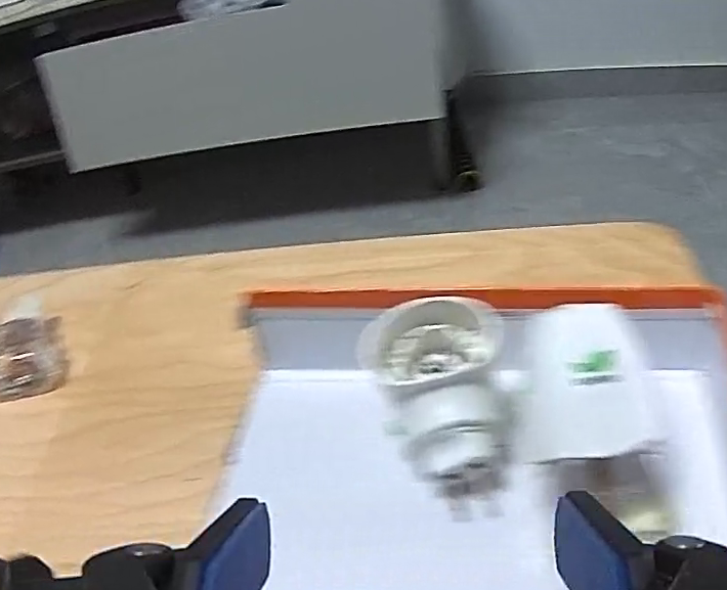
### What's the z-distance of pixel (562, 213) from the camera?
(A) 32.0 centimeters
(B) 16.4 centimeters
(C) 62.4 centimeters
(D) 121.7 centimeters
(D)

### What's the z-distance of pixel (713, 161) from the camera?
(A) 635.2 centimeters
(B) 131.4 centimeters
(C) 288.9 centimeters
(B)

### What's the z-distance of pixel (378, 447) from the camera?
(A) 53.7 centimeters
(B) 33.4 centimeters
(B)

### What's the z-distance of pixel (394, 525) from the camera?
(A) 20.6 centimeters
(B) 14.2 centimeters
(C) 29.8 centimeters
(C)

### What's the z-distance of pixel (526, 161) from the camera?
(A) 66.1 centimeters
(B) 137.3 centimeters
(B)

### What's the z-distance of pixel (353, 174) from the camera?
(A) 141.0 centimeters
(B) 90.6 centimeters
(A)

